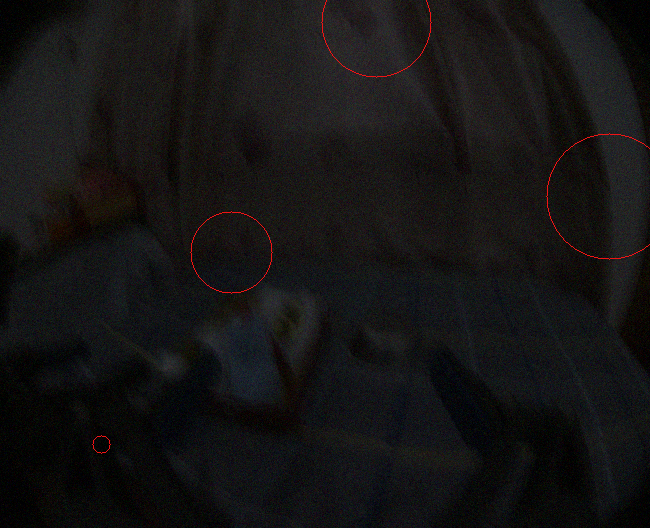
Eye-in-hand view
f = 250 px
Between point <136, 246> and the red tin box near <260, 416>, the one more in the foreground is the red tin box near <260, 416>.
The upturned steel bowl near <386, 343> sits 322 mm from the camera.
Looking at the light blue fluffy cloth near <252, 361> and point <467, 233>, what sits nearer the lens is the light blue fluffy cloth near <252, 361>.
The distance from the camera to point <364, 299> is 505 mm.
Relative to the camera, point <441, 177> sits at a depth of 507 mm.
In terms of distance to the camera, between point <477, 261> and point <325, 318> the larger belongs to point <477, 261>.
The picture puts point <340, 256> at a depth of 676 mm.
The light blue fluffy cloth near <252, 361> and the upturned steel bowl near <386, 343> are 175 mm apart.
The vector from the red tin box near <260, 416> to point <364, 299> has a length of 336 mm.
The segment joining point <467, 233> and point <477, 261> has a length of 81 mm.
